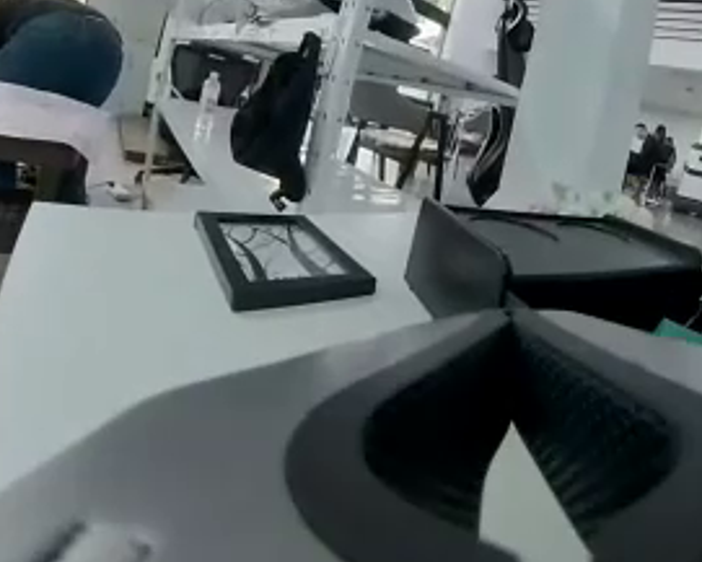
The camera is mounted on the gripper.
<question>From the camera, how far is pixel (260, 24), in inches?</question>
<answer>about 31.8 inches</answer>
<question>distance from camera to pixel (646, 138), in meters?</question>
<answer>about 4.395 meters</answer>
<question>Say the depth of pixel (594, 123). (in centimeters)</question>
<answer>about 61.8 centimeters</answer>
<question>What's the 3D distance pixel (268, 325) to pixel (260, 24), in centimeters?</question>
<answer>about 80.2 centimeters</answer>
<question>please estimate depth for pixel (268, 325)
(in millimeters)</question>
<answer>about 289 millimeters</answer>
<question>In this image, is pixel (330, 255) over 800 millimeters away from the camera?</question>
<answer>no</answer>
